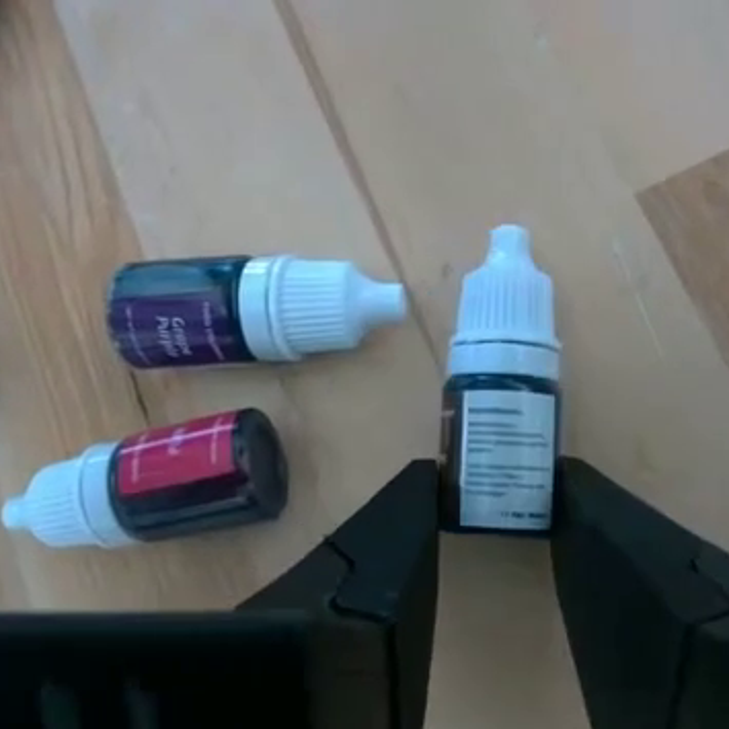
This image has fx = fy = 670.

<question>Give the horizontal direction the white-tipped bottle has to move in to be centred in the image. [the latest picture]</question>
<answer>left</answer>
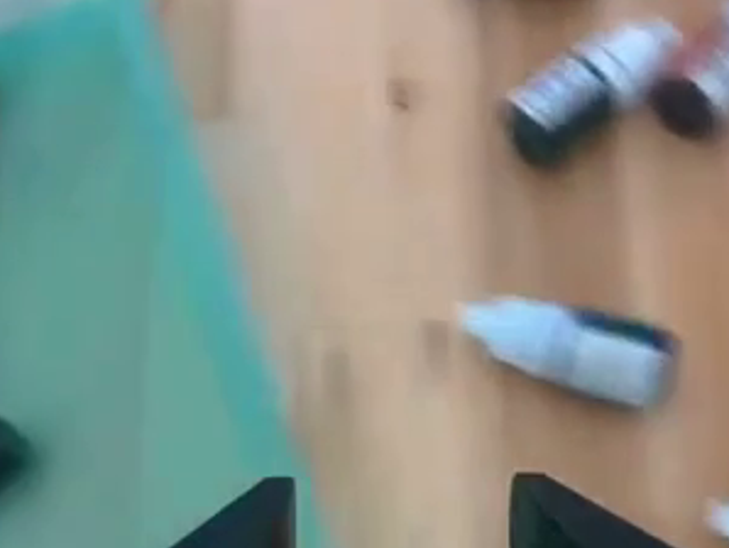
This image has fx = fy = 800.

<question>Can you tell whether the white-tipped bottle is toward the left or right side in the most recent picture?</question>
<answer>right</answer>
